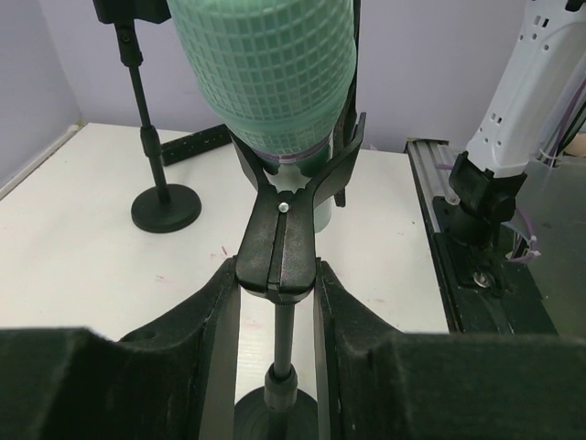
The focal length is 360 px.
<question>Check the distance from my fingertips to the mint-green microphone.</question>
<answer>8.4 centimeters away.</answer>
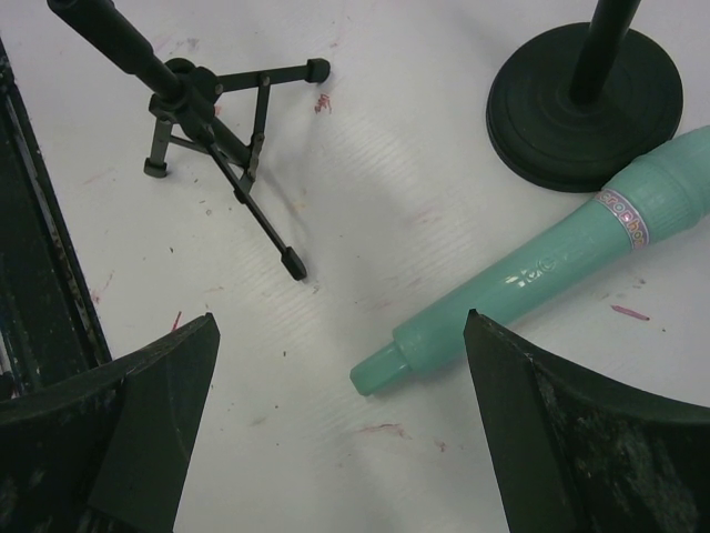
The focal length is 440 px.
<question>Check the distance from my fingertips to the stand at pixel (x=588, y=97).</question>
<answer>20.8 centimeters away.</answer>
